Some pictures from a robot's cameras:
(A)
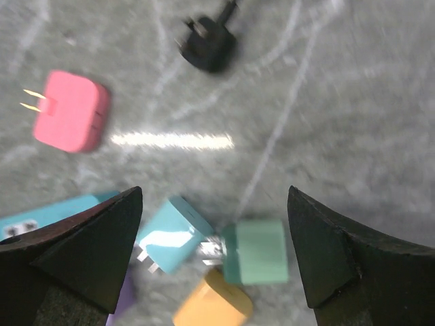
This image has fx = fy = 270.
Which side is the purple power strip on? left
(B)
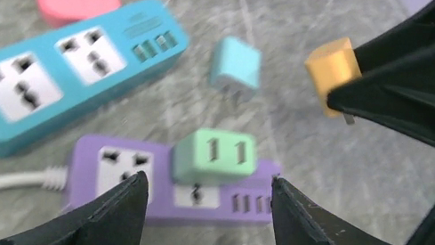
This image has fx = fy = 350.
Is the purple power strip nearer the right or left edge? left
